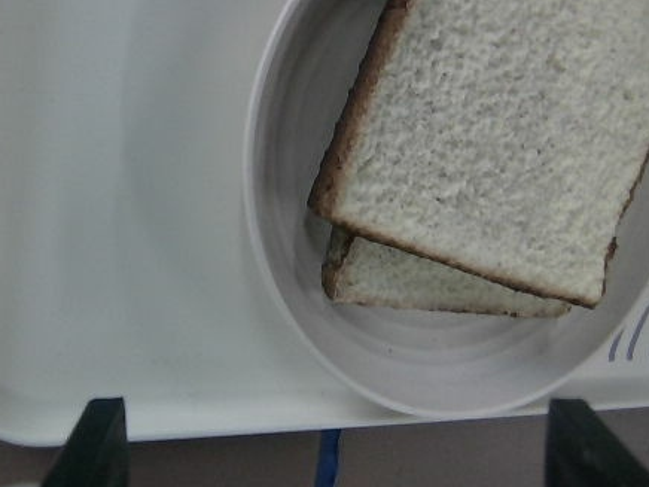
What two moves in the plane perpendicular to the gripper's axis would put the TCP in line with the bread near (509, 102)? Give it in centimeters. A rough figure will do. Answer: Right 6 cm, up 7 cm.
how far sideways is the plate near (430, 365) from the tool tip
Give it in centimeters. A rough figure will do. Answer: Right 5 cm.
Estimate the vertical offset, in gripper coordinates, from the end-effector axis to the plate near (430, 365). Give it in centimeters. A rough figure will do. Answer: Down 4 cm.
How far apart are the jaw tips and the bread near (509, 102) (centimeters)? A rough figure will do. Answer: 12 cm.
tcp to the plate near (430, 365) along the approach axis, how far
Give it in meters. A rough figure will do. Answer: 0.12 m.
